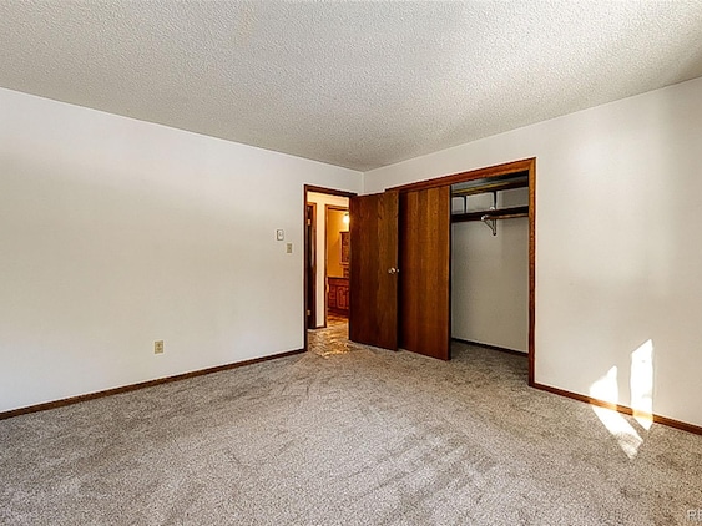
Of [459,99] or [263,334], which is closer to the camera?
[459,99]

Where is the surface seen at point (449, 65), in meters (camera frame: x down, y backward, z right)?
(-1.21, -2.18, 0.61)

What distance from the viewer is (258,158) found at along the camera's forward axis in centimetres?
401

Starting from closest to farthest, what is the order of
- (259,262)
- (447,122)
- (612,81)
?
(612,81) → (447,122) → (259,262)

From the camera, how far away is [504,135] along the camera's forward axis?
3.38 metres

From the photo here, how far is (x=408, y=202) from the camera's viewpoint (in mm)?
4363

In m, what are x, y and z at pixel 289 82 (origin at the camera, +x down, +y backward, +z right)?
(-1.22, -2.47, -0.41)

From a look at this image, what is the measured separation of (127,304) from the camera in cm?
317

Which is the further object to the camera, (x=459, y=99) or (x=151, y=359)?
(x=151, y=359)

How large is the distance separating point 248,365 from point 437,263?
2315 millimetres

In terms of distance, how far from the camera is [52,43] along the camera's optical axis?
2.08 m

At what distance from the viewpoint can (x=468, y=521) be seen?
1.52 m

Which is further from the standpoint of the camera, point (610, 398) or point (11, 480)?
point (610, 398)

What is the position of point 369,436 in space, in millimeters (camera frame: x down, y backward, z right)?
(1101, -2288, 124)

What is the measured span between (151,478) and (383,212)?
343cm

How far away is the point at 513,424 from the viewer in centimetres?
241

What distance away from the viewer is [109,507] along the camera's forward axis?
5.55ft

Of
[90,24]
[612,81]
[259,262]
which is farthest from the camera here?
[259,262]

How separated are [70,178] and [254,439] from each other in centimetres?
242

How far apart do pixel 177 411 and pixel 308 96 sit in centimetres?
251

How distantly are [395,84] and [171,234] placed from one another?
2374mm

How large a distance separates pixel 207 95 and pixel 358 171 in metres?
2.59

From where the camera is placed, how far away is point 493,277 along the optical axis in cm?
457
